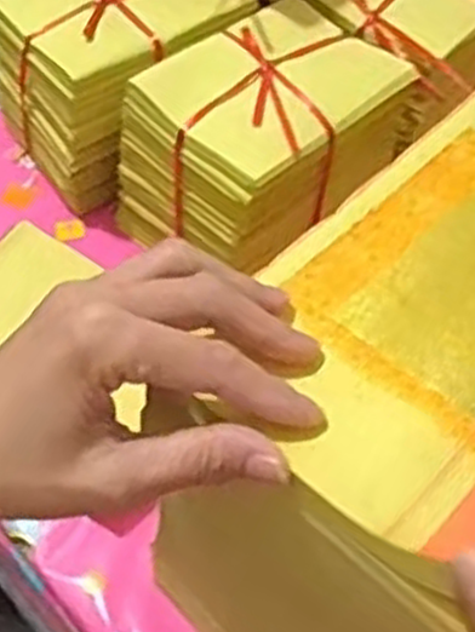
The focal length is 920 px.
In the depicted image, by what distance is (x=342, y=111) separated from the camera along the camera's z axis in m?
0.575

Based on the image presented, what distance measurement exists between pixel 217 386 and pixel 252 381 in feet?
0.040

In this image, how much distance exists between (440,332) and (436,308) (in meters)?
0.012

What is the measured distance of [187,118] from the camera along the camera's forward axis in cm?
55.9

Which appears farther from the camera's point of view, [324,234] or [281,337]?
[324,234]

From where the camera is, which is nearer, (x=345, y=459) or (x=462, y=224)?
(x=345, y=459)

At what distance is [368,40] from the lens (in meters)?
0.633

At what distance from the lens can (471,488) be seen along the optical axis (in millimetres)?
321

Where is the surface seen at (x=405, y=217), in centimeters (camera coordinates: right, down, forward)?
(7.2, -4.2, 39.4)

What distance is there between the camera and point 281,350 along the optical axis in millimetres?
335

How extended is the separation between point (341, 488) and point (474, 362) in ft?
0.255

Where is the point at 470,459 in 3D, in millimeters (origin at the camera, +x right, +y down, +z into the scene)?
(80, 49, 327)

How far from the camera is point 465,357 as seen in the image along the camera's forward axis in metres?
0.353

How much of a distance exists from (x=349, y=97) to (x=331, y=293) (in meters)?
0.254

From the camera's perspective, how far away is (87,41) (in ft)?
1.933

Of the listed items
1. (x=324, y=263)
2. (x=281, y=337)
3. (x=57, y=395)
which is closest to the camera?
(x=57, y=395)

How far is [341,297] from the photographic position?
36.7 cm

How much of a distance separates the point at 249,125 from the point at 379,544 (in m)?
0.319

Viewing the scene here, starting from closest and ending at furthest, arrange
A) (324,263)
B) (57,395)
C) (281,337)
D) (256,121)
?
(57,395), (281,337), (324,263), (256,121)

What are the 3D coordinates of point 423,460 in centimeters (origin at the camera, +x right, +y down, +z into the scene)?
(6.3, 4.9, 32.3)

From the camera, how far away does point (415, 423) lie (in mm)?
333

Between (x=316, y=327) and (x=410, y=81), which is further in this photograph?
(x=410, y=81)

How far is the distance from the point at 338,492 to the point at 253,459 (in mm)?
30
